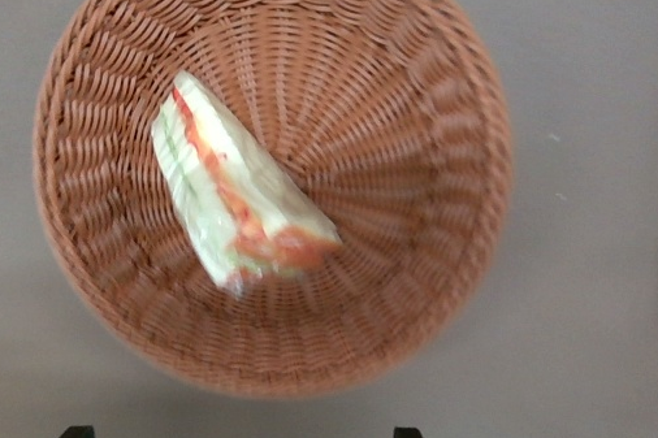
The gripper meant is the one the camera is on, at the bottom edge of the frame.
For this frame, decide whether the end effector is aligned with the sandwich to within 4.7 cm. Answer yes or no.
no

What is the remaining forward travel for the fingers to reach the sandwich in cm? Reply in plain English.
10.4 cm.

